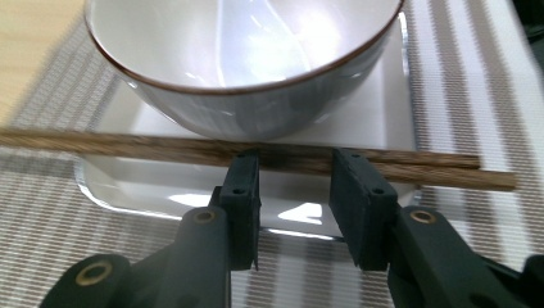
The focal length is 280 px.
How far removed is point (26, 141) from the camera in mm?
135

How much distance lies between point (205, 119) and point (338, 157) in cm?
4.5

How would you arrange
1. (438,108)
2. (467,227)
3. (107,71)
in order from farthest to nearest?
(107,71) → (438,108) → (467,227)

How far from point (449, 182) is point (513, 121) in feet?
0.266

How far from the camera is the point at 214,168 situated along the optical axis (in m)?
0.140

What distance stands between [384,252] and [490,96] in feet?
0.413

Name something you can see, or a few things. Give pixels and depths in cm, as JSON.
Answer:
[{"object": "white bowl", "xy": [245, 77], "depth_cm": 13.1}, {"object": "white square plate", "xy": [386, 122], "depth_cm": 14.1}]

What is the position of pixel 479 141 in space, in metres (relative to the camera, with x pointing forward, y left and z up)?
(0.136, -0.102, 0.006)

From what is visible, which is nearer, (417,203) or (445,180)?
(445,180)

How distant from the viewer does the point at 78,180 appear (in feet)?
0.472

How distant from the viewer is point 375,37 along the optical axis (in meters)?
0.078

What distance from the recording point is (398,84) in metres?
0.149

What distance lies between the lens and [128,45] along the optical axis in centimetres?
11.2

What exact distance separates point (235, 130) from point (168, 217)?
6.3 cm

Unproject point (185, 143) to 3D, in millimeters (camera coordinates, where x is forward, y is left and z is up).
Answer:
(112, 34, 4)

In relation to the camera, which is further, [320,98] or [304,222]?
[304,222]

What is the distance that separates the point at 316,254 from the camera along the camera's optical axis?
0.118m

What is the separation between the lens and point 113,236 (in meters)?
0.129
